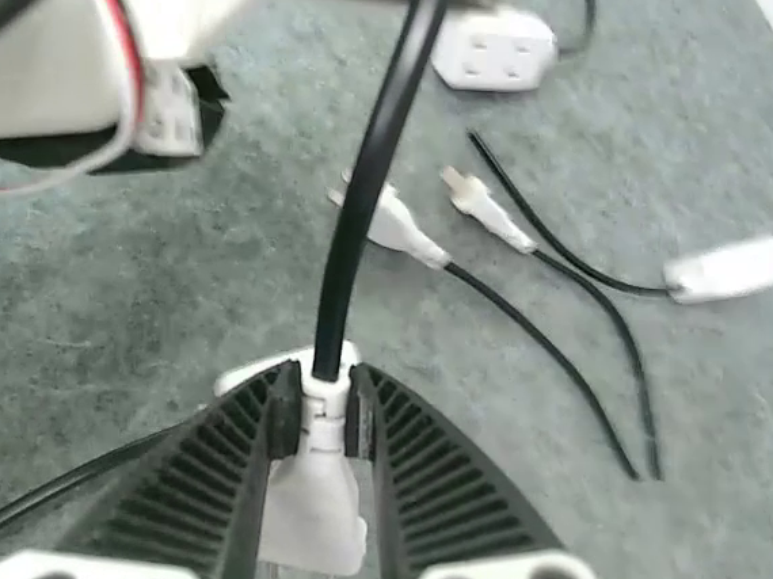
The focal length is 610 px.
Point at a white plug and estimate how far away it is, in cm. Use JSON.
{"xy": [472, 200], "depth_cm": 25.5}
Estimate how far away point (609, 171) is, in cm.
30.1
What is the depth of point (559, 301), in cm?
27.7
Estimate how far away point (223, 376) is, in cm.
22.5
